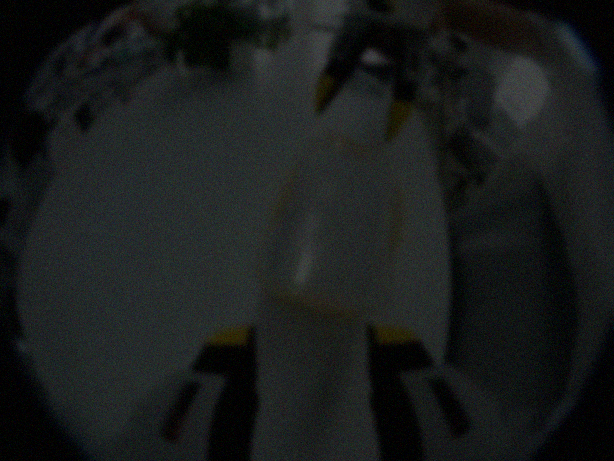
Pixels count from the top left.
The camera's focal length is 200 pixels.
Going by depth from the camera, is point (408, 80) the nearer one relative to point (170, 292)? Yes
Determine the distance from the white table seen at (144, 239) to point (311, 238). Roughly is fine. Roughly 226mm in a straight line.
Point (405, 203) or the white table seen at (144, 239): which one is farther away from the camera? It's point (405, 203).
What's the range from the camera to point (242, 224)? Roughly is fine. Its depth is about 232mm.
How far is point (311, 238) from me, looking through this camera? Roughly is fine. About 234mm from the camera.
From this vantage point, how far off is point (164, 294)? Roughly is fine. 181mm, roughly.
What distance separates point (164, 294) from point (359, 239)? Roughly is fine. 242mm
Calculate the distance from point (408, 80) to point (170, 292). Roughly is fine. It's about 333mm.
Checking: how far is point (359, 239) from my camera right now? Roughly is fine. It's roughly 241mm from the lens.
